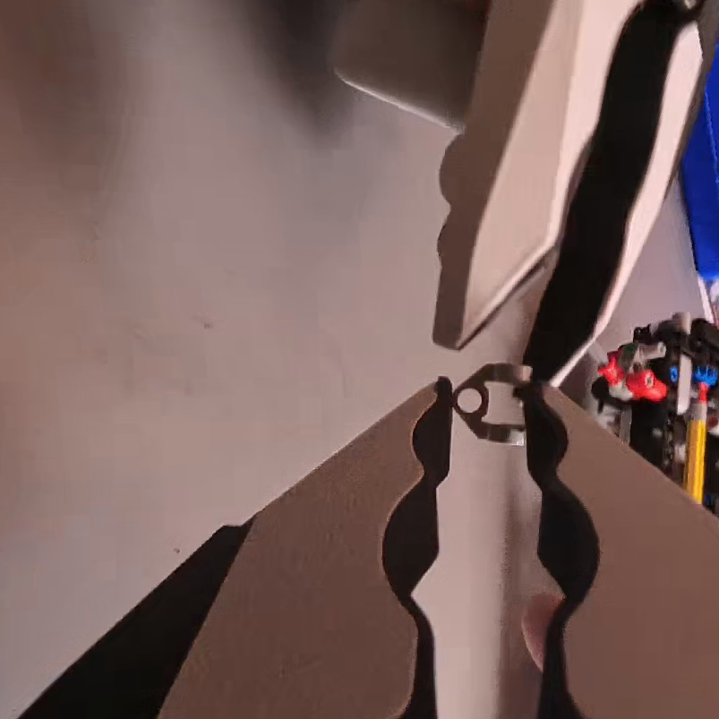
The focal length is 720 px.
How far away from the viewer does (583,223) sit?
0.170 meters

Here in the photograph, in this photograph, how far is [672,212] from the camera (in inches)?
17.36

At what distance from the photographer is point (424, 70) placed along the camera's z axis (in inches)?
5.90

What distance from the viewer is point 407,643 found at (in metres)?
0.075

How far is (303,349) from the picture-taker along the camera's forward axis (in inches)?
7.72

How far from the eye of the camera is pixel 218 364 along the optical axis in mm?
176

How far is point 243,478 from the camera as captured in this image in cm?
17.4

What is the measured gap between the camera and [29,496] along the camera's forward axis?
14.1cm
